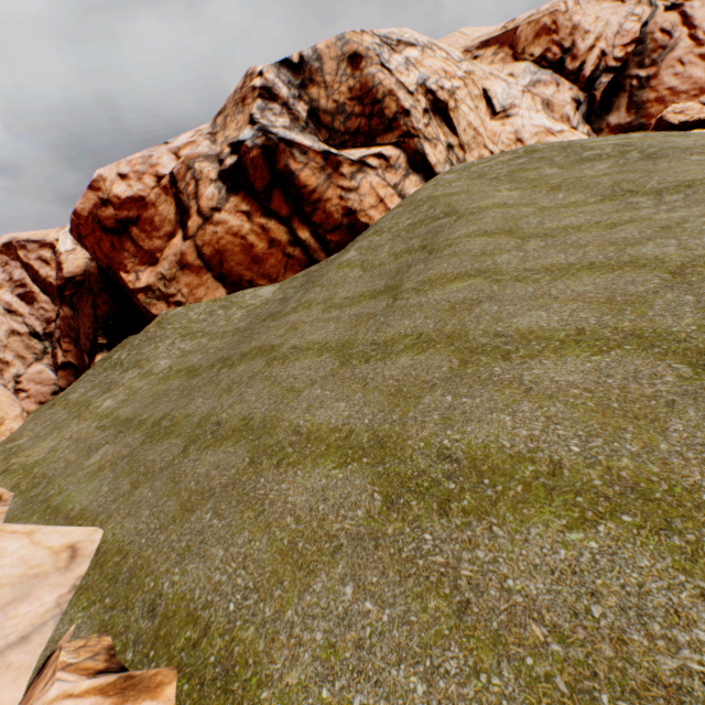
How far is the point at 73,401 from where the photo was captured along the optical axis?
63.0ft

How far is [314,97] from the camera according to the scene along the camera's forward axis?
23.7m

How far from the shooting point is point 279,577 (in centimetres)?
403

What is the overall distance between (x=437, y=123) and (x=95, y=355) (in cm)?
3160

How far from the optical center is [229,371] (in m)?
11.7

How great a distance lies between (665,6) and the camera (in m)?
33.3

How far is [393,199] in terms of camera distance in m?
22.7

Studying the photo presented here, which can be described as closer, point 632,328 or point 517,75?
point 632,328

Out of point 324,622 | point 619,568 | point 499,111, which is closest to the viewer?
point 619,568

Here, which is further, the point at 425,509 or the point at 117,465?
the point at 117,465

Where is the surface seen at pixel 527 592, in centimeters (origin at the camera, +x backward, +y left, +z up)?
(-298, -148, -203)

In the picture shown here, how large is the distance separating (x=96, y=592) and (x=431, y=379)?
6318 mm

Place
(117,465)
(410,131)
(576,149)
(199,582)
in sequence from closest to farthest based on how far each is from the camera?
(199,582), (117,465), (576,149), (410,131)

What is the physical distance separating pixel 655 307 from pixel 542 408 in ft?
10.2

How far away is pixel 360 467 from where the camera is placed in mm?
5074

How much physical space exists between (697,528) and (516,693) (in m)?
2.02

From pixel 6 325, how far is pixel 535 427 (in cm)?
6070

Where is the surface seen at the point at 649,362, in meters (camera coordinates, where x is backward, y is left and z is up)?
(-4.83, -4.07, -0.14)

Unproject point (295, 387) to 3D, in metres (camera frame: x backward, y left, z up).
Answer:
(-8.34, 1.34, -0.82)

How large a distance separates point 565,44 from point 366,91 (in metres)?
24.0

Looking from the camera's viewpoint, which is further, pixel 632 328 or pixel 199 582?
pixel 632 328

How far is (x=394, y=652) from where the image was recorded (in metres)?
2.98

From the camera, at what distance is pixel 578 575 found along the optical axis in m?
2.94
